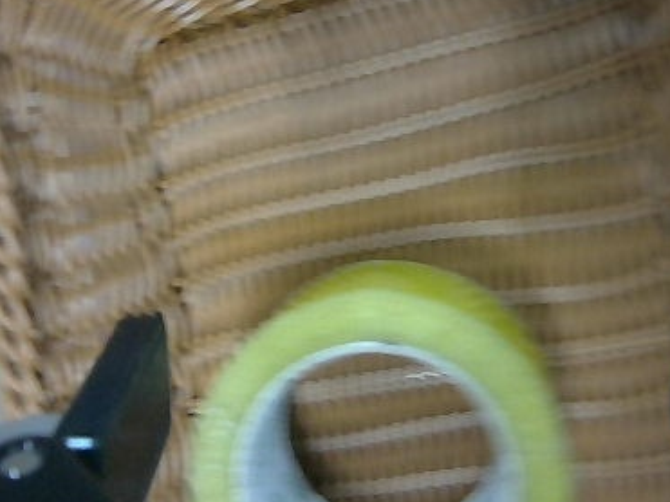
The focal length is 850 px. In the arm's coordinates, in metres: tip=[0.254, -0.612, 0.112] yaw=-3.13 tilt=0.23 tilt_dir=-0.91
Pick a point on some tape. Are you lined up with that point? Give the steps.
Tape: pixel (423, 313)
Spot straight below the gripper: (458, 228)
Gap right in the picture: about -0.007 m
Gap up in the picture: about -0.018 m
Picture right, in the arm's axes = (cos(yaw), sin(yaw)) = (cos(-3.13), sin(-3.13)) = (-1.000, -0.012)
Picture up, in the arm's axes = (-sin(yaw), cos(yaw)) = (0.012, -1.000)
Move = gap right * picture right + gap up * picture up = -0.007 * (-1.000, -0.012) + (-0.018) * (0.012, -1.000) = (0.007, 0.018) m
Goal = tip + move = (0.254, -0.612) + (0.007, 0.018) = (0.261, -0.594) m
Length of the move = sqrt(0.007^2 + 0.018^2) = 0.019 m
Lined up (within 0.02 m)? 0.019 < 0.02, so yes
